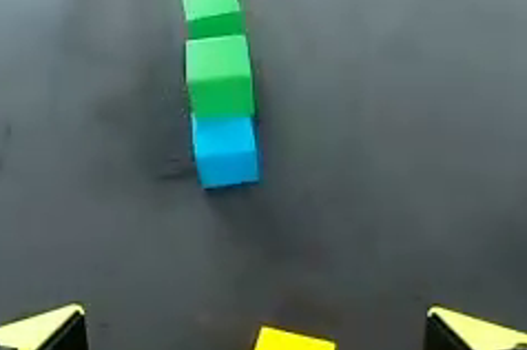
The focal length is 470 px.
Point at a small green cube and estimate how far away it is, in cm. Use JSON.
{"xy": [211, 3], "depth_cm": 25.0}
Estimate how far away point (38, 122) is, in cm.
28.6
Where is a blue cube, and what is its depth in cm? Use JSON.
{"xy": [224, 140], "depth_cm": 23.1}
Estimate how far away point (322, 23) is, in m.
0.325
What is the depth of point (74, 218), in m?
0.244
